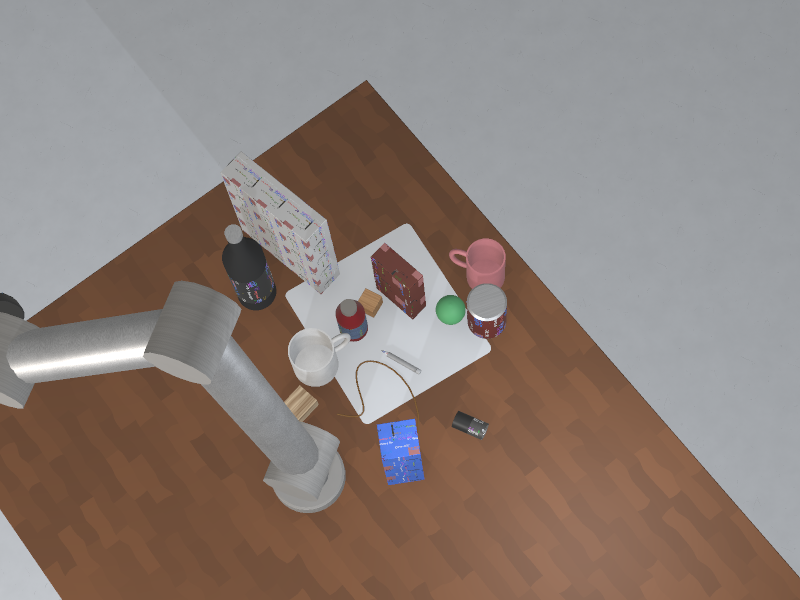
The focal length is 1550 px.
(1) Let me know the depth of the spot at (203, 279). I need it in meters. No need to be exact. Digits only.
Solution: 3.0
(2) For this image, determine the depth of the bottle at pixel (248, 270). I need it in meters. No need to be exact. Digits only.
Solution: 2.8
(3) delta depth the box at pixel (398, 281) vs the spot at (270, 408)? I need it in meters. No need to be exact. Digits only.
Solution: 0.4
